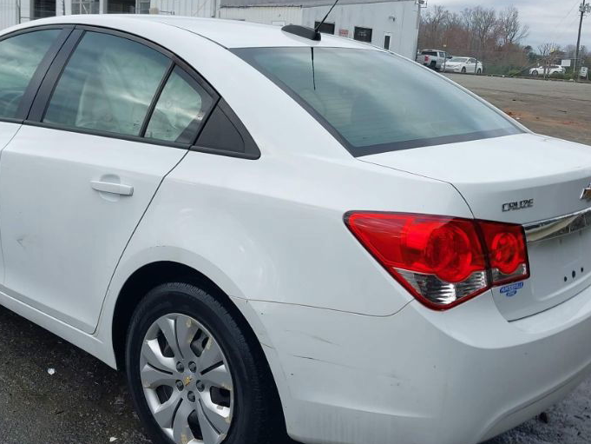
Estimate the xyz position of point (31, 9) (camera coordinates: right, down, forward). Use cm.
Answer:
(-1361, -1093, 3707)

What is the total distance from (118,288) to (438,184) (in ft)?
4.27

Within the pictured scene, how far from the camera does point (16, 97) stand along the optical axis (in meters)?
3.45

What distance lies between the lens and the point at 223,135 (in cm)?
263

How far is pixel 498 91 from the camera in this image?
27.1 metres

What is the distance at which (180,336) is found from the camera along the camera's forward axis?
2633 mm

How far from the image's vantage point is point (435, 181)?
223 cm

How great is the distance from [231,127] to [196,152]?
163 mm

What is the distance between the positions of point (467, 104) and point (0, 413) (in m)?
2.44

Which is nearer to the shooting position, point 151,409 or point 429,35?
point 151,409

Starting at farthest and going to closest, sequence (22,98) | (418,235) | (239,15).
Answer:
(239,15) → (22,98) → (418,235)

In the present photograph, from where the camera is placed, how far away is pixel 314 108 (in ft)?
8.62

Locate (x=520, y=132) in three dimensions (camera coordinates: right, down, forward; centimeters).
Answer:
(97, -39, 327)

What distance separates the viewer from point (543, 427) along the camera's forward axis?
131 inches

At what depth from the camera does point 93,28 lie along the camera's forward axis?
328cm

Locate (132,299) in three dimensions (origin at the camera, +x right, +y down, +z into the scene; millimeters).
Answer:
(-638, 302, 2860)

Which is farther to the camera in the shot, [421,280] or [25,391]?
[25,391]

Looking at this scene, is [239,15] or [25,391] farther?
[239,15]

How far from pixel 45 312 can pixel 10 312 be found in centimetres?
105

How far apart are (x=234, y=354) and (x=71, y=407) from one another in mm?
1125

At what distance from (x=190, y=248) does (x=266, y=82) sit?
68cm

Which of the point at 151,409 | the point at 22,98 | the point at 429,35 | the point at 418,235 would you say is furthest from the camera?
the point at 429,35

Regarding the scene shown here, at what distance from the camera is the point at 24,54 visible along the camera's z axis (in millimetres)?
3544
